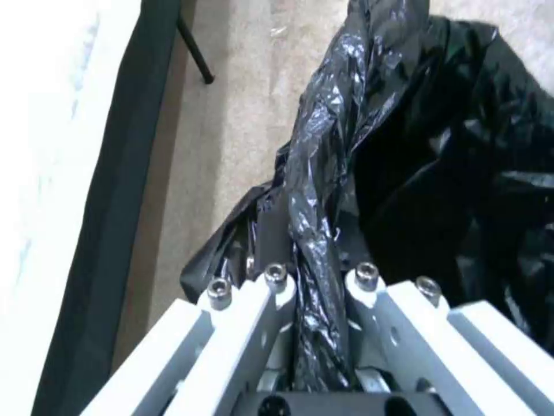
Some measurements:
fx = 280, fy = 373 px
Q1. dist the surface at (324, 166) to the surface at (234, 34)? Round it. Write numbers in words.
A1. ninety-one centimetres

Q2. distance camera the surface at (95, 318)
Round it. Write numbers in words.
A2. thirty-four centimetres

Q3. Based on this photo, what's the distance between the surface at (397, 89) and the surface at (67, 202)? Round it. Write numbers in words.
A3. thirty-two centimetres

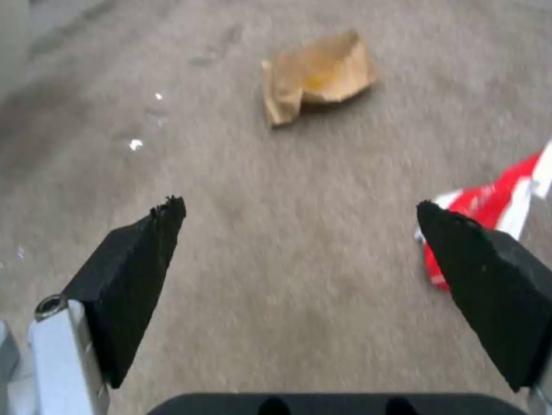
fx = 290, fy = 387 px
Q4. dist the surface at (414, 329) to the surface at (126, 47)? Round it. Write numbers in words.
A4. sixty centimetres

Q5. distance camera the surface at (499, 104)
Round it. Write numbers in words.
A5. forty-two centimetres

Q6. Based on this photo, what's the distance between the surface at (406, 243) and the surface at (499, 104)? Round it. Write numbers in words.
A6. twenty-six centimetres

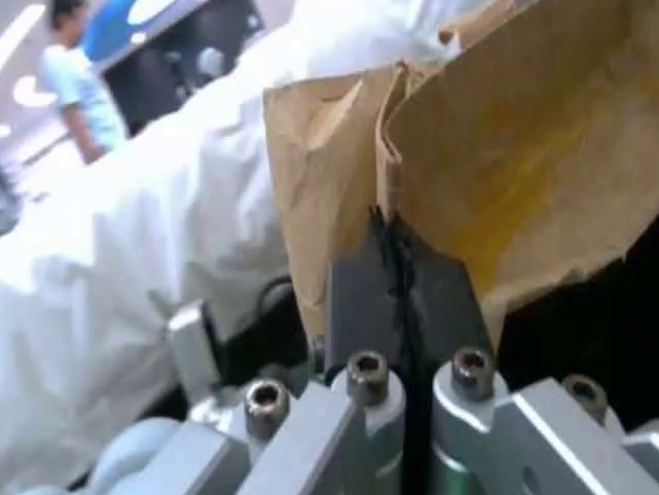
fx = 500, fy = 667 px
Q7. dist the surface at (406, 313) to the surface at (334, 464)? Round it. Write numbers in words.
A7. four centimetres

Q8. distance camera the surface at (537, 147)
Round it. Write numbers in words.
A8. seventeen centimetres

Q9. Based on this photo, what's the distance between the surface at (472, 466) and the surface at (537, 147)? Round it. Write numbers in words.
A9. ten centimetres

